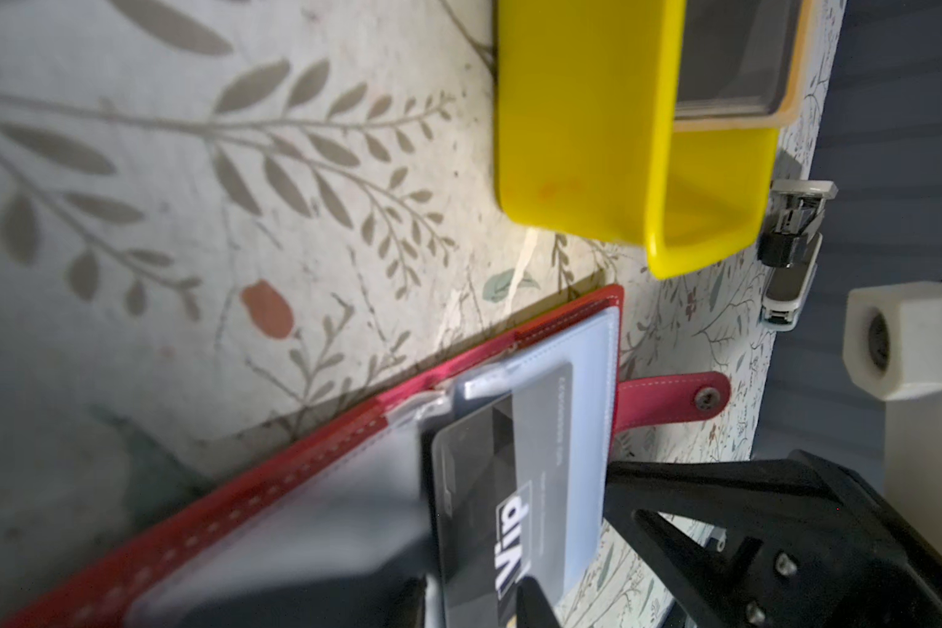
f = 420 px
### How far forward, along the gripper's axis, is the yellow tray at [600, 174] from the tips of the jaws?
about 1.7 cm

### Is the closest approach of the TCP's axis to the dark grey Vip credit card within 3 cm?
yes

### Looking at the gripper, is the yellow tray off to its left or its right?
right

### Robot, how far up or down in your own frame do you need to shift to line up with the yellow tray?
8.3 cm up

